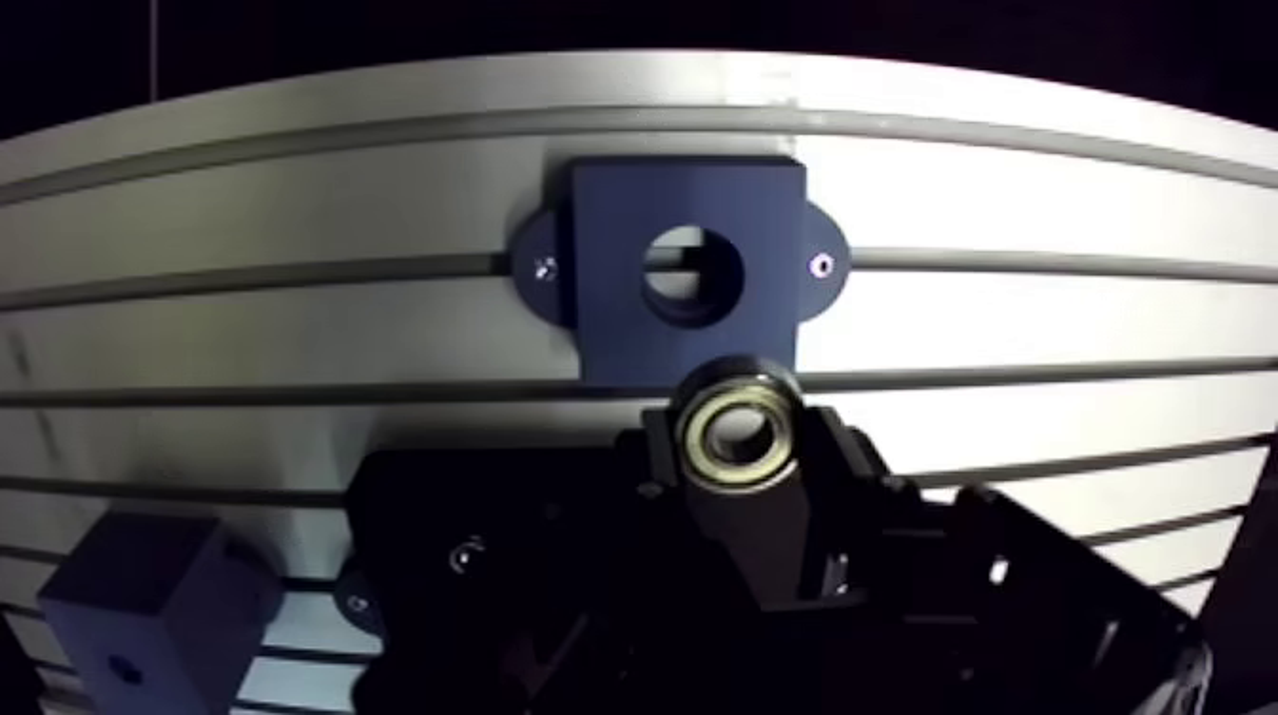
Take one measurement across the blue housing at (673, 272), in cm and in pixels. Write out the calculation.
Real size ≈ 11.8 cm
Opposite edges: (510, 272), (847, 272)
Size in pixels = 847 − 510 = 337 px
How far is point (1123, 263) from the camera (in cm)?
26.3
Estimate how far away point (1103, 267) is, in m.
0.26
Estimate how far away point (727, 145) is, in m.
0.24
